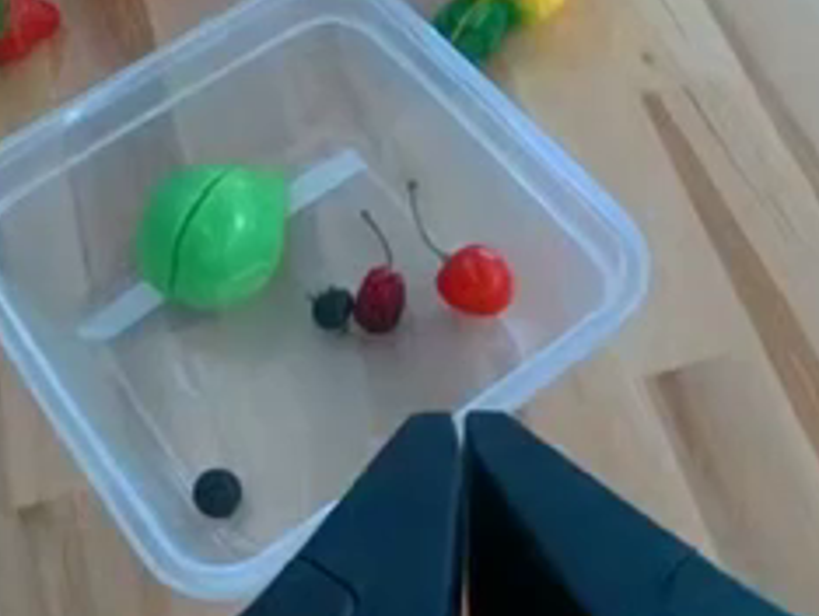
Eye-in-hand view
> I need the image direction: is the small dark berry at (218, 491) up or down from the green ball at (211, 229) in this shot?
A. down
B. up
A.
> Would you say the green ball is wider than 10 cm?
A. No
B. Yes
A.
